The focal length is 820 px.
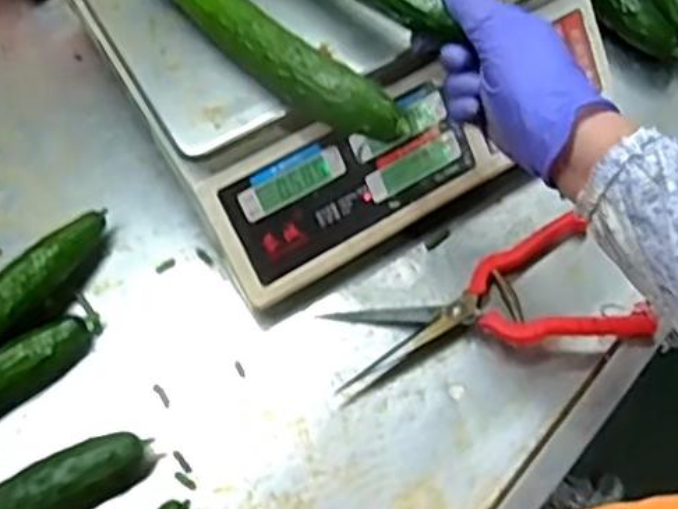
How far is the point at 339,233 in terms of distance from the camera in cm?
58.3

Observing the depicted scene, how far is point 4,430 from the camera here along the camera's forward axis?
57.5 centimetres

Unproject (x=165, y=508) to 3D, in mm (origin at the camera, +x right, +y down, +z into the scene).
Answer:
(-106, 155, 525)

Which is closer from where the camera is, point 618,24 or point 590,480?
point 618,24

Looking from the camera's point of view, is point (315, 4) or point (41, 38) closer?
point (315, 4)

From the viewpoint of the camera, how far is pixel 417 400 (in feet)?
1.895

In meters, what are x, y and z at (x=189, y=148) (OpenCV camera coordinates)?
(-0.094, -0.067, 0.521)

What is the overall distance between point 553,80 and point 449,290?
0.206 m

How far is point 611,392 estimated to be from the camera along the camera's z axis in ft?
1.835

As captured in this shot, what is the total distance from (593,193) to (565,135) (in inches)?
1.40

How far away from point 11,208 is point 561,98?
0.420 meters

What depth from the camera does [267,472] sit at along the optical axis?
558 millimetres

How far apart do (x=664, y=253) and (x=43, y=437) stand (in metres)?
0.413

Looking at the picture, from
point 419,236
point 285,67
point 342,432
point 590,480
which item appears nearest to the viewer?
point 285,67

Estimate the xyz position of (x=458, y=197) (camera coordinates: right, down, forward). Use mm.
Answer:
(90, -43, 614)

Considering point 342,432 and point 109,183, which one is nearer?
point 342,432

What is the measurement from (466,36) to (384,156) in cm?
12.6

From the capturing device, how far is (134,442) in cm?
53.7

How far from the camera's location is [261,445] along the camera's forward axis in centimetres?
56.4

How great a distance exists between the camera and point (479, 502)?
546mm

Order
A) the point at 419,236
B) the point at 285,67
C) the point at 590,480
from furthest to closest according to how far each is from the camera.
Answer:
the point at 590,480, the point at 419,236, the point at 285,67

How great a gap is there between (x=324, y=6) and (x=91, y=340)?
287 millimetres

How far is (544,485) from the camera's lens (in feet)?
1.754
